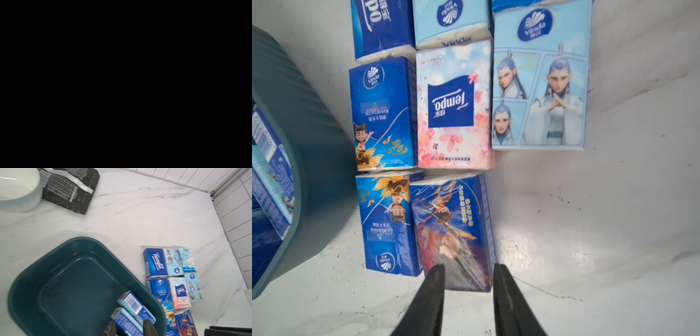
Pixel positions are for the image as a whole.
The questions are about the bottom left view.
Query: I need to center on the dark teal storage box near <69, 291>. Shift left or right?
Result: left
Query: Give the depth of the dark teal storage box near <69, 291> relative to the camera. Report lengths in m.
Result: 0.226m
